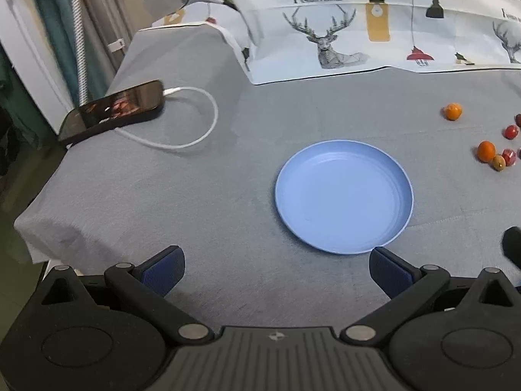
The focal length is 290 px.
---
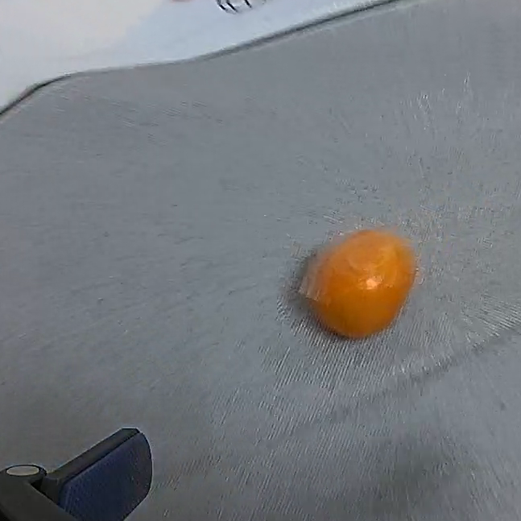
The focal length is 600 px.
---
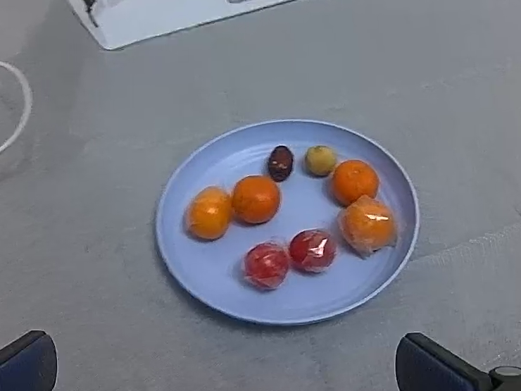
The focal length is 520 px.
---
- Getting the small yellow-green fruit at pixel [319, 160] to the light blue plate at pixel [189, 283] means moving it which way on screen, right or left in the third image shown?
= left
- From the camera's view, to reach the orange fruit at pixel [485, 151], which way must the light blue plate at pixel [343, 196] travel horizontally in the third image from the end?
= right
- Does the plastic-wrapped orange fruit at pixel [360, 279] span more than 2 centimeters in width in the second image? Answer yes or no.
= Yes.
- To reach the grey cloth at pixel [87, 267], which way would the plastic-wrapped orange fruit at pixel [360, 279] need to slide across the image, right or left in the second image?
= left
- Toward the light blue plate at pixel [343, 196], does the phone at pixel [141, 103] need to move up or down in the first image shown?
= down
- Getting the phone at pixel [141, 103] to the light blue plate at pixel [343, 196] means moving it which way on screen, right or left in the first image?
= right
